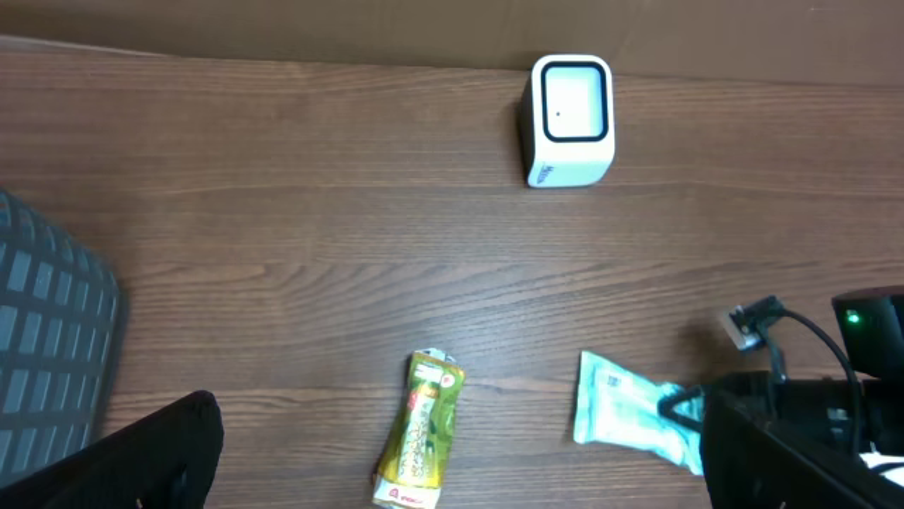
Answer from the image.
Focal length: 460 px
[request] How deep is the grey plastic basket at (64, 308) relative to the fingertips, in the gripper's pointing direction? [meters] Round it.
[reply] That'd be 0.21 meters.
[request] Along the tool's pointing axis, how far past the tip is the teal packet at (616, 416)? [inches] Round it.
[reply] It's 10 inches.
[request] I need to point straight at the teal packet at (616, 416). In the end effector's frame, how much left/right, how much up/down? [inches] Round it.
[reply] The in-plane displacement from the gripper axis to the teal packet at (616, 416) amounts to 6 inches right and 10 inches down.
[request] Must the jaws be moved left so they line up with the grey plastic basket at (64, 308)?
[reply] yes
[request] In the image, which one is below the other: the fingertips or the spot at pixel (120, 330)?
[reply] In the image, the fingertips are below the spot at pixel (120, 330).
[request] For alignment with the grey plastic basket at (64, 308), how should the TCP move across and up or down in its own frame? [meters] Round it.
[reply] The gripper should go 0.29 meters left and 0.11 meters down.
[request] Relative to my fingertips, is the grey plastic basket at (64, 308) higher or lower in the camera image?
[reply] In the camera image, the grey plastic basket at (64, 308) appears higher than the fingertips.
